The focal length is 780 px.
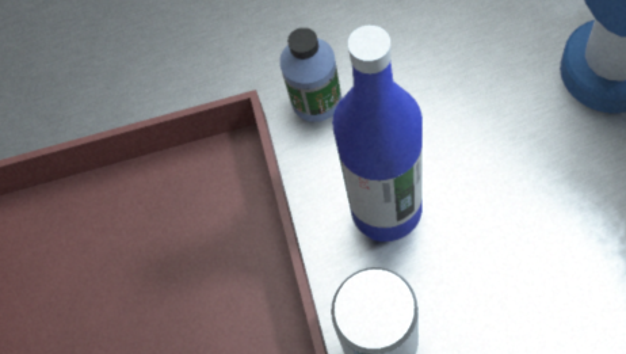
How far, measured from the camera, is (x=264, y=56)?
2.998 ft

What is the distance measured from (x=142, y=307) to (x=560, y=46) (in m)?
0.534

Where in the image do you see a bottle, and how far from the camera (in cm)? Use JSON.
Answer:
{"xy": [310, 75], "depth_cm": 79.1}

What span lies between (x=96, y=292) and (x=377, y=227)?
28.9cm

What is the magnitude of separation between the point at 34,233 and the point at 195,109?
21.2 centimetres

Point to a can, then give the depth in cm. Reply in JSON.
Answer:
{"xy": [377, 322], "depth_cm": 65.4}

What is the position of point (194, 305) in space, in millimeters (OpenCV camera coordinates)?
(-115, 126, 794)

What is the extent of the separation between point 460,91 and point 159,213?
1.154 feet

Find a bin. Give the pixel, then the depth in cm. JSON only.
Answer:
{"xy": [130, 285], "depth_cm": 81.2}

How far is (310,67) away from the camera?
78.6cm

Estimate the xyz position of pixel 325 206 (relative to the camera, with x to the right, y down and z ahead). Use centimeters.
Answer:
(1.4, 3.1, 82.4)

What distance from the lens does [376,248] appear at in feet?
2.615

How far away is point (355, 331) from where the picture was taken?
2.144 ft

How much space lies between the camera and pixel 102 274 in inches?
32.31

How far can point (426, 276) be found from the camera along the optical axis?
77.8 cm

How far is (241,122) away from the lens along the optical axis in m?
0.864

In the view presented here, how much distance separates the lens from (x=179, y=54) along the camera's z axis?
929mm
